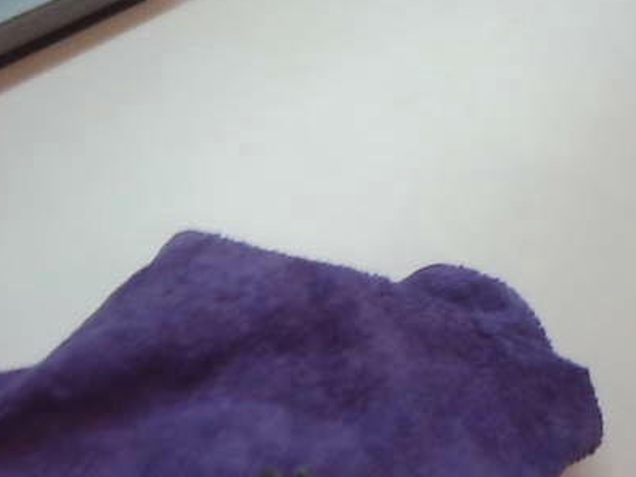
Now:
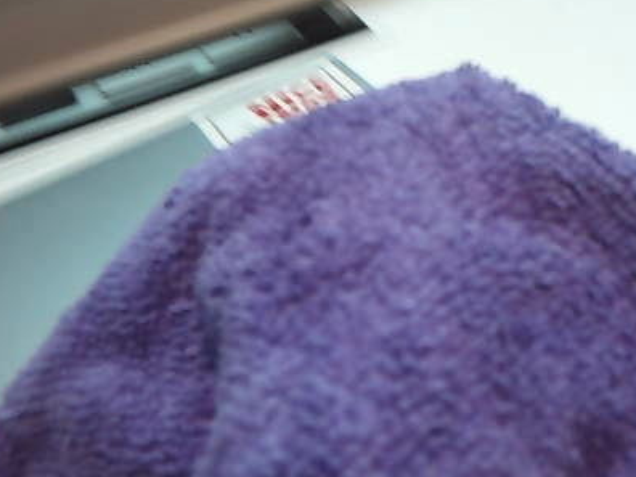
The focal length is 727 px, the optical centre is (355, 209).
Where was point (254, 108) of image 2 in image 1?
out of view
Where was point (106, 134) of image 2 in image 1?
out of view
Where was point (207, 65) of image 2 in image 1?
out of view
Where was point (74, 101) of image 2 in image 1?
out of view
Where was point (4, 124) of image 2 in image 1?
out of view
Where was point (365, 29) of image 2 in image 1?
out of view
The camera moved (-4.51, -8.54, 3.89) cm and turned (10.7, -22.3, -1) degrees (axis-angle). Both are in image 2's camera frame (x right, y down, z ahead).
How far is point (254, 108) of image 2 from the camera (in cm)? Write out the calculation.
Same point in image 1: out of view, so can't triangulate
Estimated depth ≈ 42.7 cm
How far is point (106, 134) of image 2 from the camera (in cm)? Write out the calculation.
Same point in image 1: out of view, so can't triangulate
Estimated depth ≈ 44.2 cm
